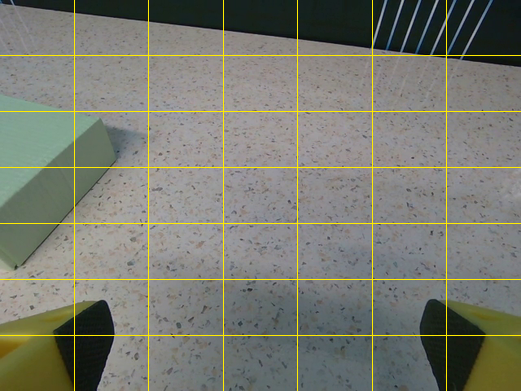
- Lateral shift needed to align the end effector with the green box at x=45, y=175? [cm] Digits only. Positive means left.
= 13.5
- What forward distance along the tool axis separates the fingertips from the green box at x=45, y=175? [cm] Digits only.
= 11.2
